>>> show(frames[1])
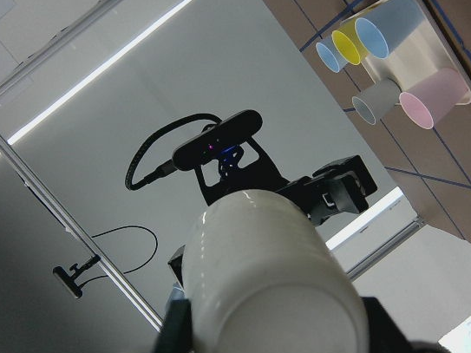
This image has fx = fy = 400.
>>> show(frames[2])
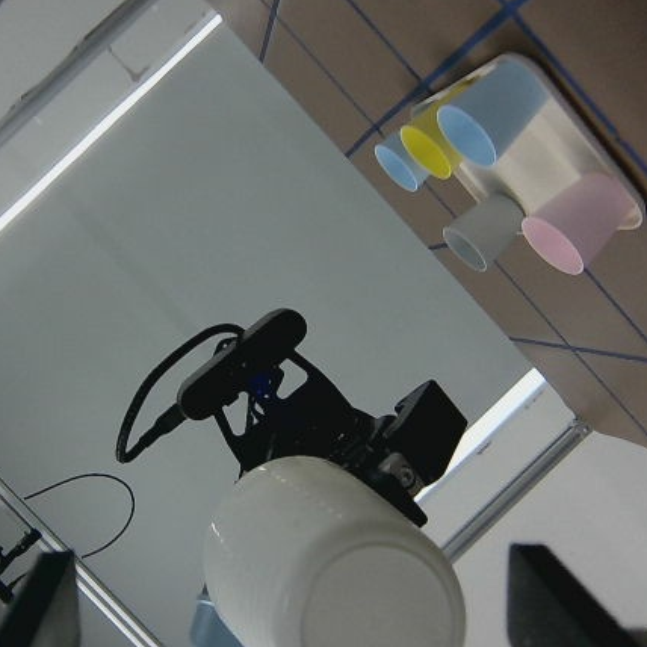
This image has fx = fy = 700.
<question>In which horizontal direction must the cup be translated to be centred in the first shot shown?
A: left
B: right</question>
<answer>A</answer>
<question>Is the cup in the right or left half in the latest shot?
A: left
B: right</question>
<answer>B</answer>
